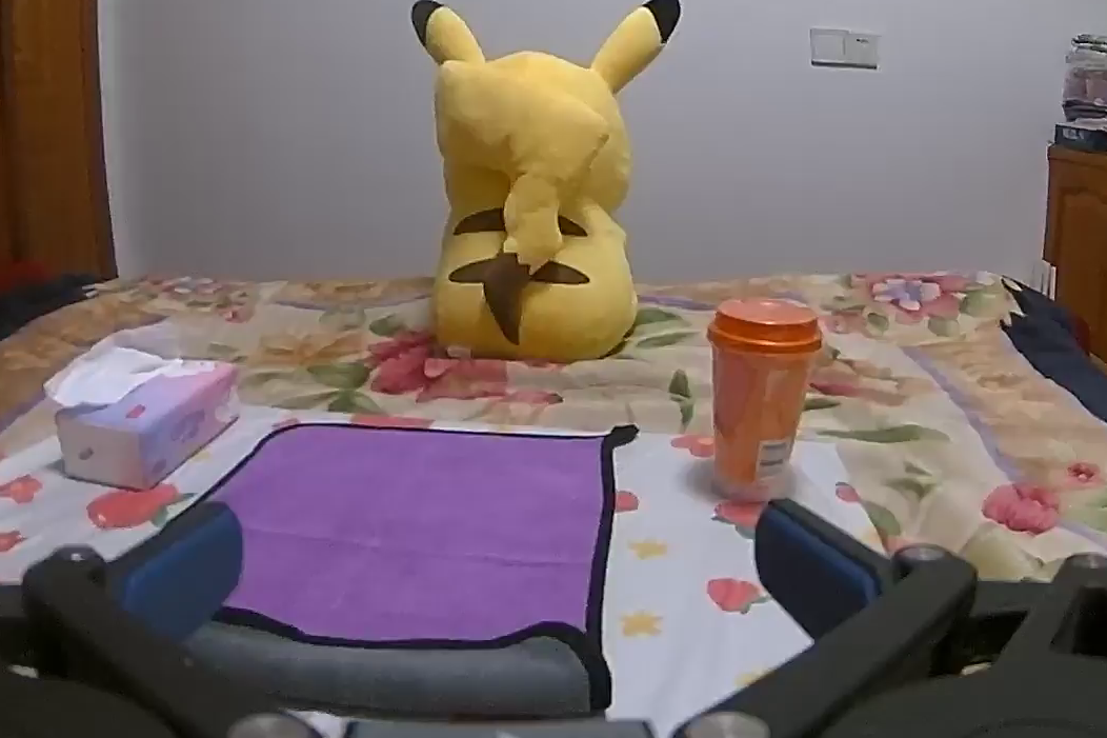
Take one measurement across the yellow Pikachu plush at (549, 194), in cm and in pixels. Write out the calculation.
True span ≈ 35.1 cm
Opposite edges: (546, 54), (553, 361)
Span in pixels = √((553 − 546)² + (361 − 54)²) = 307 px
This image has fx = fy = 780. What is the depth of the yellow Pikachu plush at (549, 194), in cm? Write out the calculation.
Distance from the camera = focal length × true span ÷ span in pixels = 780 × 35.1 ÷ 307 = 89.2 cm
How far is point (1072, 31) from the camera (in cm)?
148.3
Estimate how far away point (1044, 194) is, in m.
1.62
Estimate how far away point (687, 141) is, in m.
1.76
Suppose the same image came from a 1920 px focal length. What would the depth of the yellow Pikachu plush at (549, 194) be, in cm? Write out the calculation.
Distance from the camera = focal length × true span ÷ span in pixels = 1920 × 35.1 ÷ 307 = 219.5 cm
